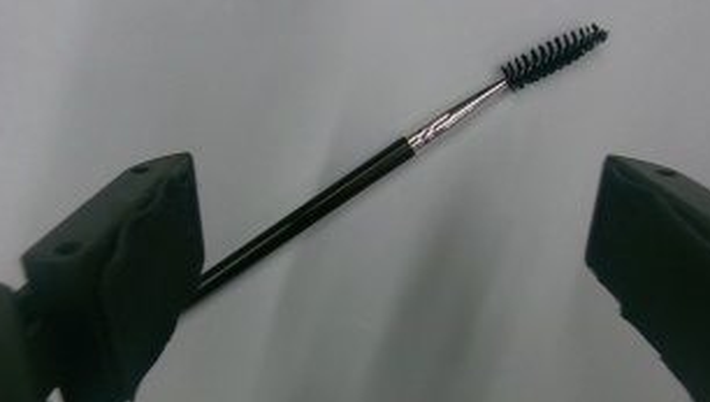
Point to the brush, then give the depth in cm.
(381, 161), 14 cm
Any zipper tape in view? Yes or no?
no
